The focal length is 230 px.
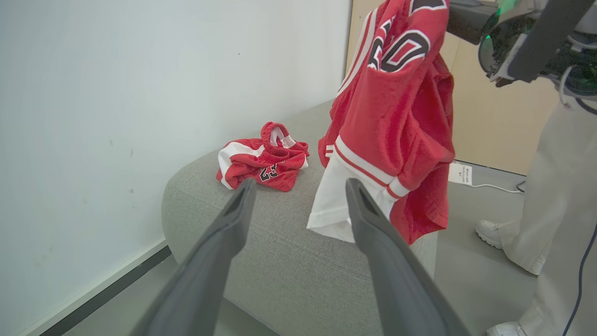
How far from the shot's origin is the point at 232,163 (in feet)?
1.352

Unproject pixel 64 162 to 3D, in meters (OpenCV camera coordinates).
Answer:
(-0.465, -0.028, 0.418)

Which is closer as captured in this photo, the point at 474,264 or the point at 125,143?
the point at 125,143

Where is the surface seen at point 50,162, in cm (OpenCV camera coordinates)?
(-47.4, -2.8, 39.9)

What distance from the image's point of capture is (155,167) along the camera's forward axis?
0.586 metres

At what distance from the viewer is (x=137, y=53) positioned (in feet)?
1.560

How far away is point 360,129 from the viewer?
0.634 ft

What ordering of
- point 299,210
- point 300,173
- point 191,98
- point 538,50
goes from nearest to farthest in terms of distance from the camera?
point 538,50 → point 299,210 → point 300,173 → point 191,98

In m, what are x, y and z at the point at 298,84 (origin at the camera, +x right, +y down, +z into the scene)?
(-0.009, -0.437, 1.056)

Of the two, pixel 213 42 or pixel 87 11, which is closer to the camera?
pixel 87 11

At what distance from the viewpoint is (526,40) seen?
0.491 feet

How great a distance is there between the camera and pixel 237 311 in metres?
0.552

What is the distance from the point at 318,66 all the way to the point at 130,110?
0.945 m

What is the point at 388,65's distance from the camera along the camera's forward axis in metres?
0.177

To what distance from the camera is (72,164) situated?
16.93 inches

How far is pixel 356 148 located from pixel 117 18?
0.556m

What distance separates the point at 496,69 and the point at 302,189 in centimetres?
31.5

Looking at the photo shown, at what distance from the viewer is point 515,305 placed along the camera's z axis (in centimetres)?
59.8

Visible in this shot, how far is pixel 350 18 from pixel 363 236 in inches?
63.86

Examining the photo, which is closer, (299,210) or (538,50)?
(538,50)

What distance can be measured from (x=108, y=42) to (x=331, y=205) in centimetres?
54.6

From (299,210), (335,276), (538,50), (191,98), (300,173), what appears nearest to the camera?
(538,50)

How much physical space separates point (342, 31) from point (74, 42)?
4.221ft
